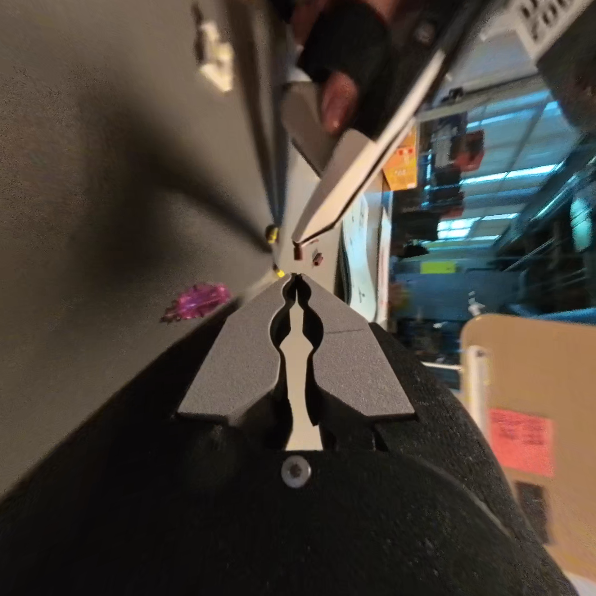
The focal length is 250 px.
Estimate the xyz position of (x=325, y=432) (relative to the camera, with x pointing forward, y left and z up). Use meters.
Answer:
(0.221, -0.025, -0.119)

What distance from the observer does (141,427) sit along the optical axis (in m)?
0.06

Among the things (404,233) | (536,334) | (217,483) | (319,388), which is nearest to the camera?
(217,483)

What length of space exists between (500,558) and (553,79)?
0.20 meters

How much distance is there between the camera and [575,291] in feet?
12.34

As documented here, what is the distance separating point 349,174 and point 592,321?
4988 millimetres

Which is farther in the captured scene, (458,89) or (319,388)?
(458,89)

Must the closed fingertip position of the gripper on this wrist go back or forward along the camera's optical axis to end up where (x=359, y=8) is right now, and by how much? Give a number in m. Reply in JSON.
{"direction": "back", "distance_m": 0.057}

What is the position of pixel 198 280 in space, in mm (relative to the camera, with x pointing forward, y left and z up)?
(101, 40, 7)

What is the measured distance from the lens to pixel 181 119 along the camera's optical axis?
9.1cm

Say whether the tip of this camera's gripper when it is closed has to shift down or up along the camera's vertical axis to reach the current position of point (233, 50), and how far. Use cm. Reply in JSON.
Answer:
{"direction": "up", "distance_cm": 9.8}

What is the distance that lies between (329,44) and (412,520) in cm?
15.4

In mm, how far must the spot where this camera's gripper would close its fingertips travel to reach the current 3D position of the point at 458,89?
983

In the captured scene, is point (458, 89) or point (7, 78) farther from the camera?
point (458, 89)

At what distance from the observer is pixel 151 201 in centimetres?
8.2

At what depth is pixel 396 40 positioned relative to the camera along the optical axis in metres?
0.10

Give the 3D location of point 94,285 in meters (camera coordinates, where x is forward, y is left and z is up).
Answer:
(0.069, 0.056, 0.003)

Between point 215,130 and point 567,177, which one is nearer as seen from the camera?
point 215,130

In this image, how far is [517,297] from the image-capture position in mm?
4880

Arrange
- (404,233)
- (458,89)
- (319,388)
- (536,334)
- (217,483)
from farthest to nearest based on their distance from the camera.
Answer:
(404,233), (458,89), (536,334), (319,388), (217,483)

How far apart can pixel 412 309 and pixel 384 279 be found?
4.83 m

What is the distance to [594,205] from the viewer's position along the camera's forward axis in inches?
123.50

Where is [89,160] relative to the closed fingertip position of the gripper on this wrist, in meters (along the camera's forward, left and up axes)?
(-0.087, 0.055, 0.023)

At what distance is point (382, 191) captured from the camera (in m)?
0.52

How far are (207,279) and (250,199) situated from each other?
0.05m

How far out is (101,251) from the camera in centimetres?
7.0

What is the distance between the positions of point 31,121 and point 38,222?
22 millimetres
